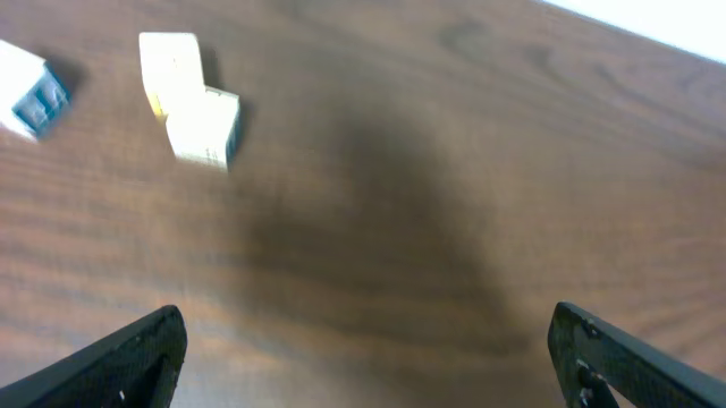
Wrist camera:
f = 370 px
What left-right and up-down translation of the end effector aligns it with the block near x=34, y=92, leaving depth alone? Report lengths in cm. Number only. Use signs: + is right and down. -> [-16.0, -4.6]
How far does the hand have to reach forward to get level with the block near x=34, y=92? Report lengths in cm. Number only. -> 11.2
